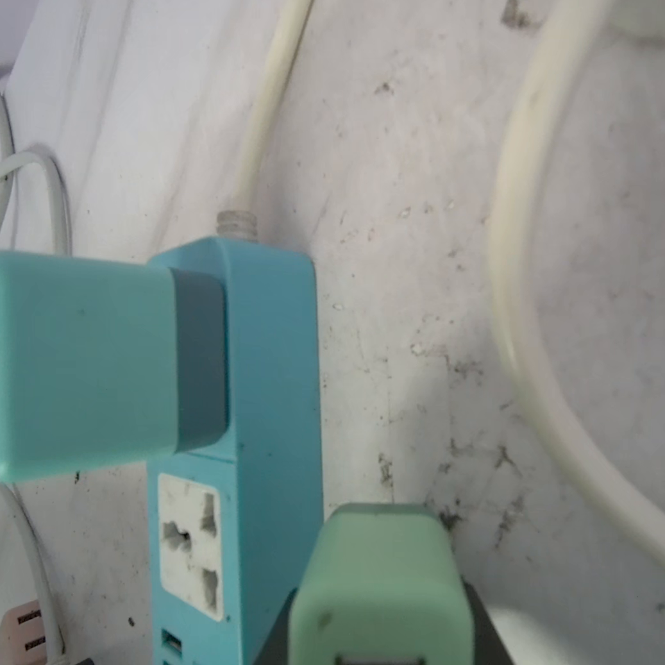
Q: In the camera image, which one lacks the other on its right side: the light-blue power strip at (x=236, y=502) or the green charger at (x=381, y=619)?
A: the green charger
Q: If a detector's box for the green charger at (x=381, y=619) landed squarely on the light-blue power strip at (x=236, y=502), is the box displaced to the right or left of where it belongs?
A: left
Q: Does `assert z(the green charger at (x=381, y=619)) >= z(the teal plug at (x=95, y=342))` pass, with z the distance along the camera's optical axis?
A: no
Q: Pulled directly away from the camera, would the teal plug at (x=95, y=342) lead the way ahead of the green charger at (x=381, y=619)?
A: yes
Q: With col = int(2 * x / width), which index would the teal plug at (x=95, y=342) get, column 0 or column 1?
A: column 0
